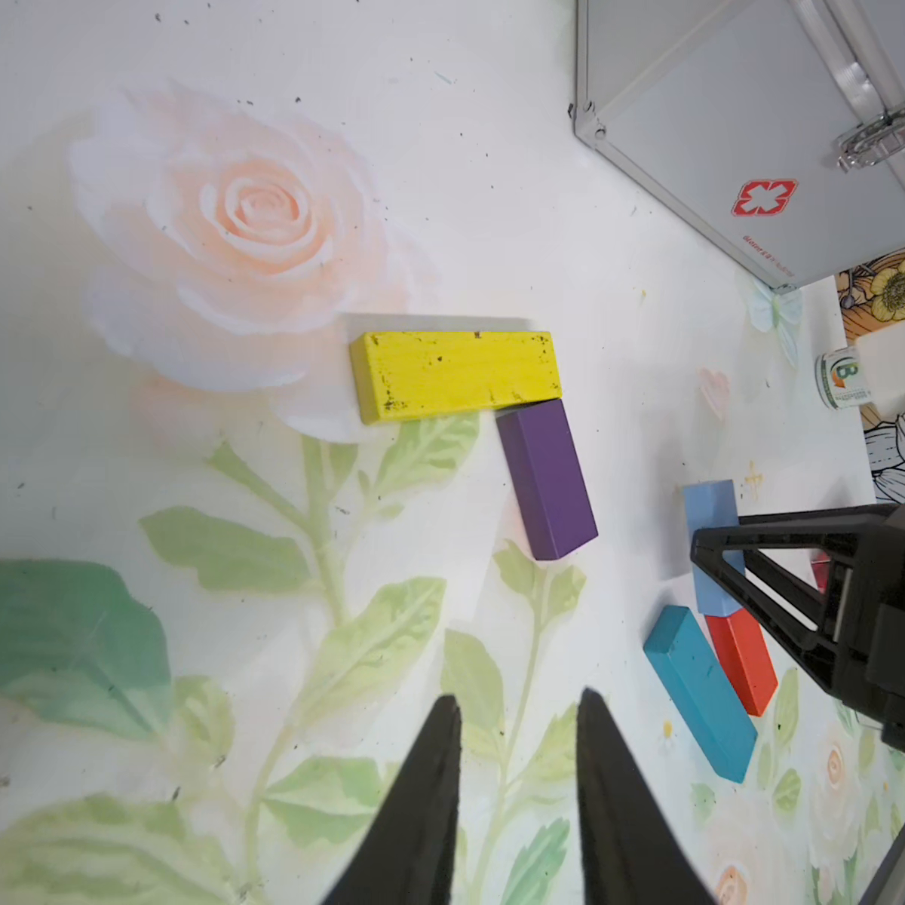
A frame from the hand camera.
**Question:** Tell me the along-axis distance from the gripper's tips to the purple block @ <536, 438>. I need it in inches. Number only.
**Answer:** 5.1

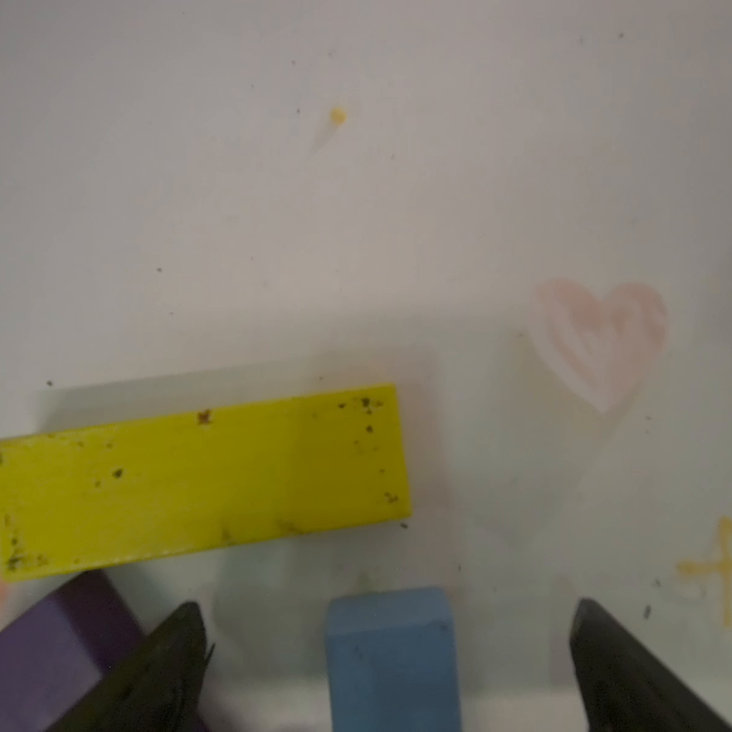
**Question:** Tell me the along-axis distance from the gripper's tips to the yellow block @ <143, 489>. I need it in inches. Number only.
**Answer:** 0.2

